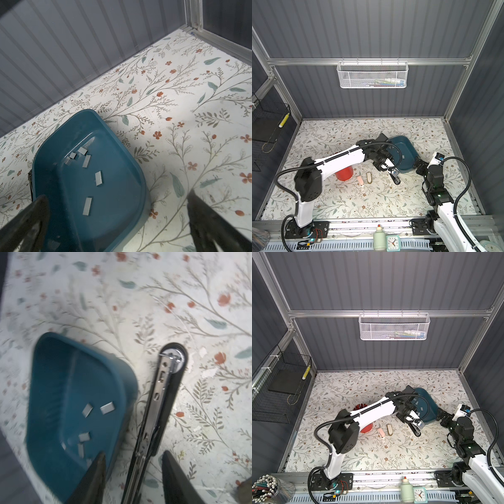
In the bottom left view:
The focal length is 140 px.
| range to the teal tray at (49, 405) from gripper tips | 22.3 centimeters |
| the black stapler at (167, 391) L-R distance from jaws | right 4.4 centimeters |
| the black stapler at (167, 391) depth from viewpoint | 17.4 centimeters |
